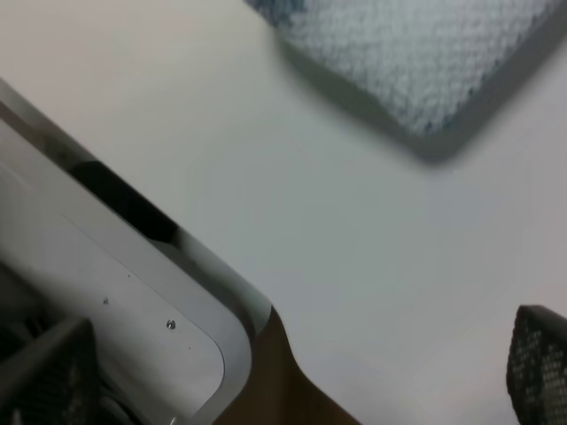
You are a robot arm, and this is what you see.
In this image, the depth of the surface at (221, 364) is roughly 531mm.
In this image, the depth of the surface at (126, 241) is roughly 521mm.
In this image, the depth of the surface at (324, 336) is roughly 344mm.
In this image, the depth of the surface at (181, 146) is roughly 334mm.
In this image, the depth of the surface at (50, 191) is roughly 522mm.
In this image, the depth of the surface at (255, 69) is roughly 321mm.
